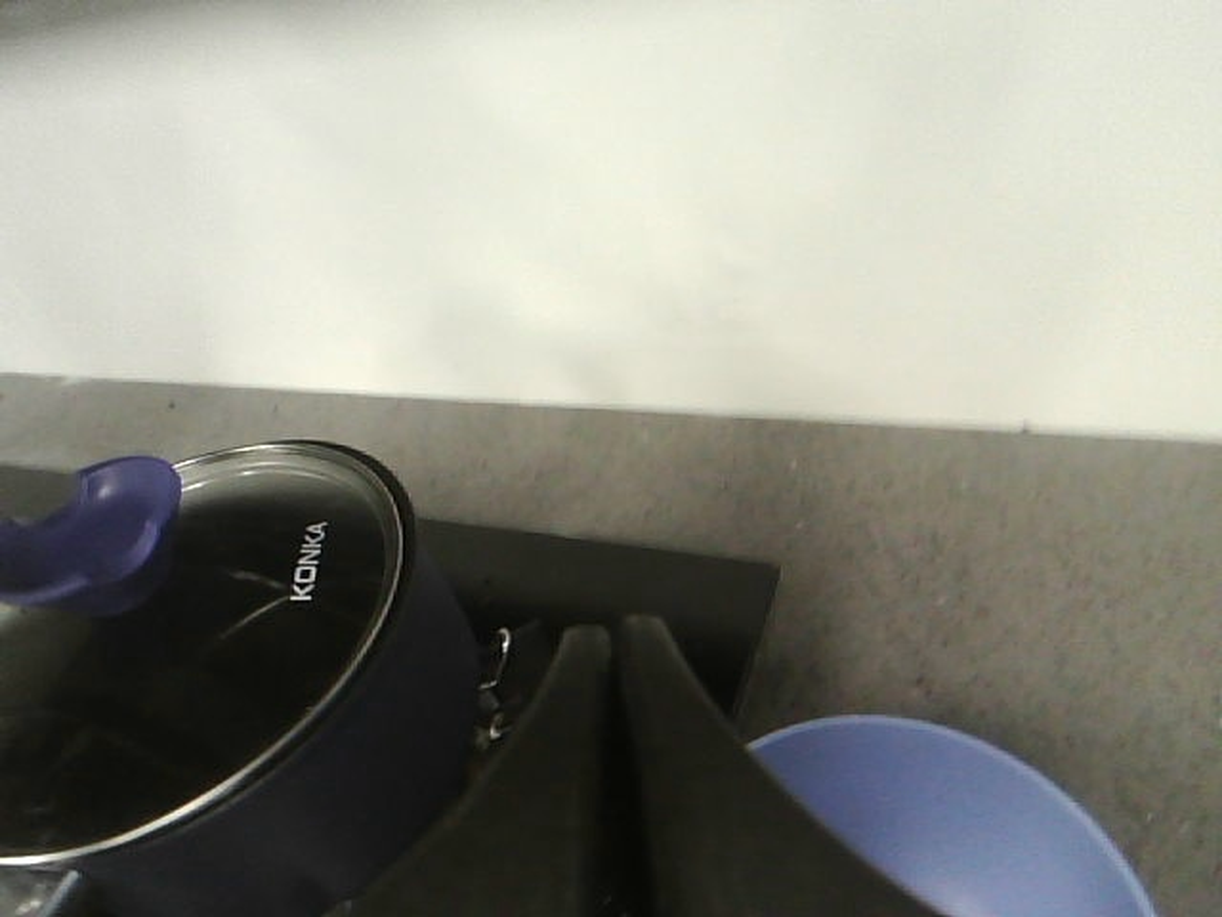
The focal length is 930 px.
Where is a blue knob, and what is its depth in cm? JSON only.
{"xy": [86, 535], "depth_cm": 30.2}
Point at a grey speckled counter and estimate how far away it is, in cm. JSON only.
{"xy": [955, 554], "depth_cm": 43.3}
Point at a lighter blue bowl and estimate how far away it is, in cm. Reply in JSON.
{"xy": [946, 812], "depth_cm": 30.8}
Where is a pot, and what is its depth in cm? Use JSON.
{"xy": [230, 765], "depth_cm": 27.0}
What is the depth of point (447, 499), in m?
0.554
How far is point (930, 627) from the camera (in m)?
0.410
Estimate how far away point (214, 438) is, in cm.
66.2
